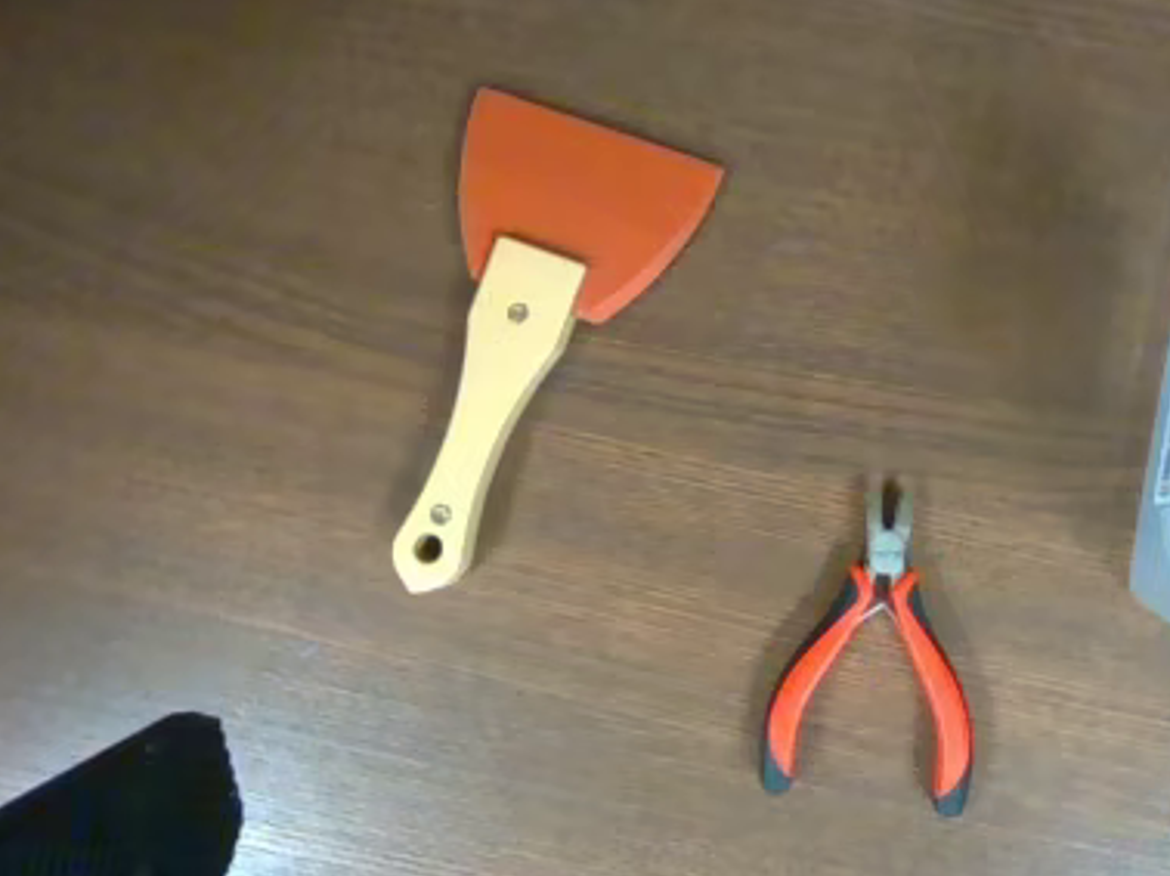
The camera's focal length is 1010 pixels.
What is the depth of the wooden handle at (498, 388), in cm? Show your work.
Actual size ≈ 12.5 cm
Edges: (431, 589), (544, 251)
Apparent size = √((544 − 431)² + (589 − 251)²) = 356 px
Distance from the camera = focal length × actual size ÷ apparent size = 1010 × 12.5 ÷ 356 = 35.5 cm
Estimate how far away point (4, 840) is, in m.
0.068
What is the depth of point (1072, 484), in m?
0.351
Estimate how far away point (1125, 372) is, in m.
0.354
